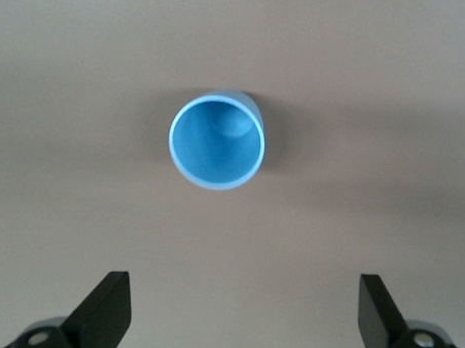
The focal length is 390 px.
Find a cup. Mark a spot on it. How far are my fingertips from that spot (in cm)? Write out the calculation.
Where the fingertips would meet: pixel (248, 282), depth ≈ 16.4 cm
Cup: pixel (216, 139), depth ≈ 41.2 cm
Ahead = object depth - fingertip depth = 41.2 - 16.4 = 24.8 cm
Right of the fingertips ≈ -5.0 cm
Down from the fingertips ≈ -6.1 cm
Straight-line distance = √(ahead² + right² + down²) = √(24.8² + (-5.0)² + (-6.1)²) = 26.0 cm
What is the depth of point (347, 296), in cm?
48.4
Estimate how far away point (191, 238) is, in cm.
46.6
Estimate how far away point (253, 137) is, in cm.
40.6
